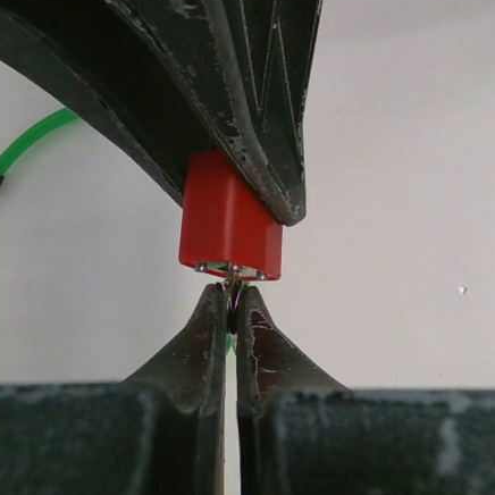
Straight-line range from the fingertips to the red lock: 32mm.
